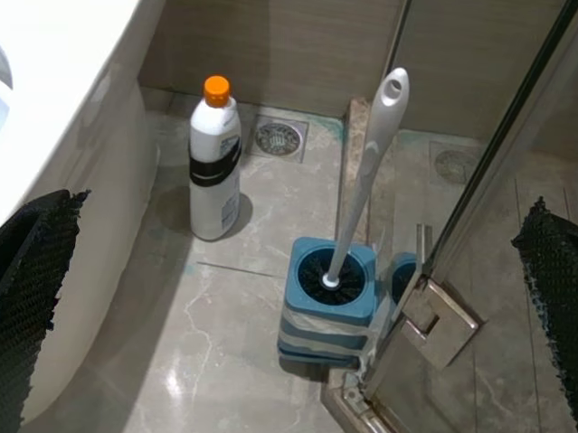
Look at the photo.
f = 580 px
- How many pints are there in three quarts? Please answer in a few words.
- Six pints
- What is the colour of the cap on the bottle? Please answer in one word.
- Orange
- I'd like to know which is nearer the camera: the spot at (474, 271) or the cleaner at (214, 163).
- the spot at (474, 271)
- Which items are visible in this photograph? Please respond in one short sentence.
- A capped bottle, a brush in a holder, floor drains, a glass door with a metal hinge and part of a white fixture are visible.
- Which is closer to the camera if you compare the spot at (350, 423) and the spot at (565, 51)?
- the spot at (565, 51)
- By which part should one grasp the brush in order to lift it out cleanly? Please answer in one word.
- Handle
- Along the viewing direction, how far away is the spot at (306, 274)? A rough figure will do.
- 68 cm
